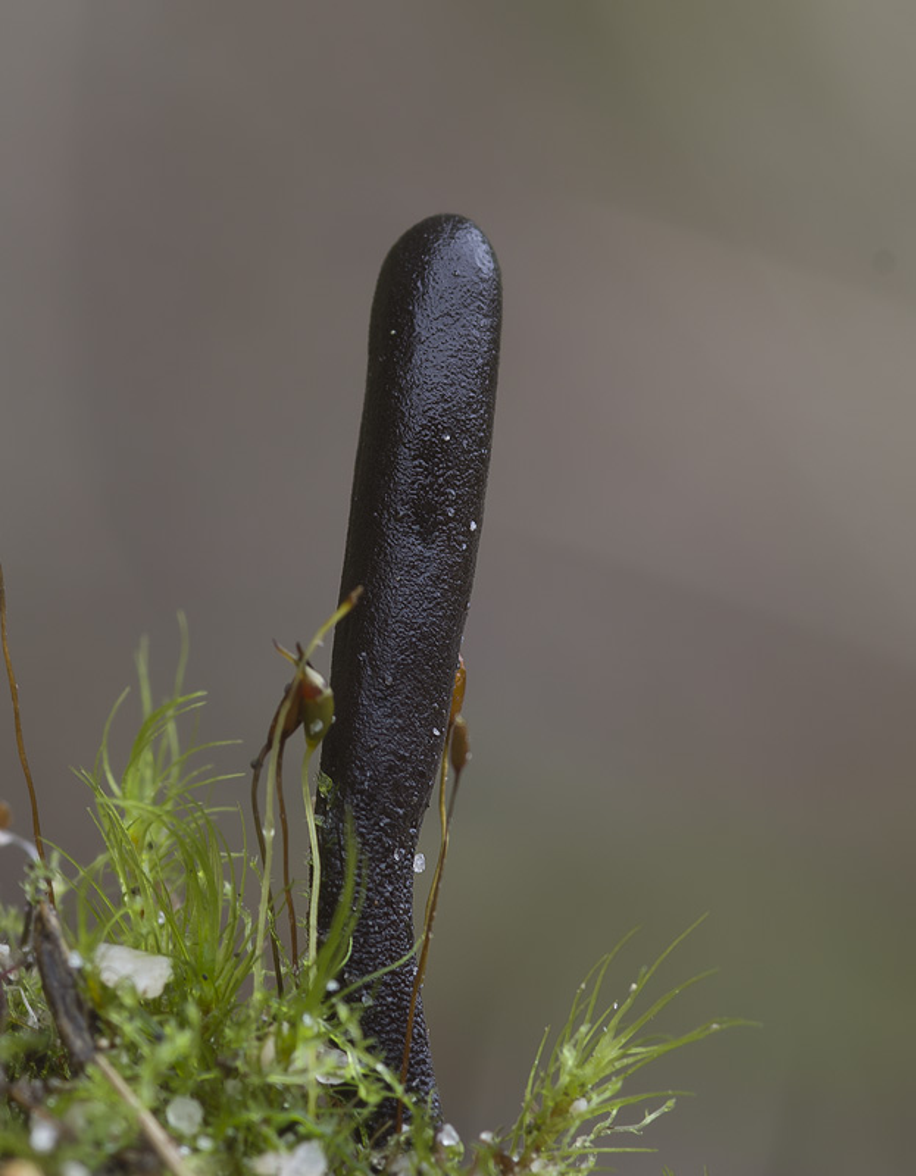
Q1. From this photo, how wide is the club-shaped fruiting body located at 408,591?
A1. 0.6 cm

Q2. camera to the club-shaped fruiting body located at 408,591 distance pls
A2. 7.3 cm

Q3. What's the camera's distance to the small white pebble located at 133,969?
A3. 6.4 cm

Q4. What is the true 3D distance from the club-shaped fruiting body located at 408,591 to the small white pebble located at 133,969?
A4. 2.0 cm

